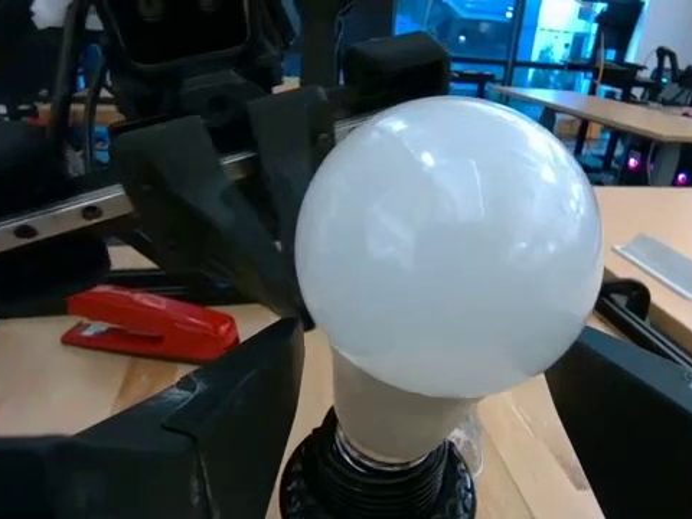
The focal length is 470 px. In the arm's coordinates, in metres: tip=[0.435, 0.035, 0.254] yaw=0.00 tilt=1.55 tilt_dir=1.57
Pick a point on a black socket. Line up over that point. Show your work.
Black socket: at (375, 476)
Going straight down, the gripper lands at: (440, 334)
Gap right in the picture ≈ -0.014 m
Gap up in the picture ≈ -0.009 m
Picture right, in the arm's axes = (cos(yaw), sin(yaw)) = (cos(0.00), sin(0.00)) = (1.000, 0.000)
Picture up, in the arm's axes = (-sin(yaw), cos(yaw)) = (0.000, 1.000)
Move = gap right * picture right + gap up * picture up = -0.014 * (1.000, 0.000) + (-0.009) * (0.000, 1.000) = (-0.014, -0.009) m
Target = tip + move = (0.435, 0.035) + (-0.014, -0.009) = (0.421, 0.026) m
Length of the move = sqrt((-0.014)^2 + (-0.009)^2) = 0.017 m
Lined up before the move (within 0.02 m)? 0.017 < 0.02, so yes
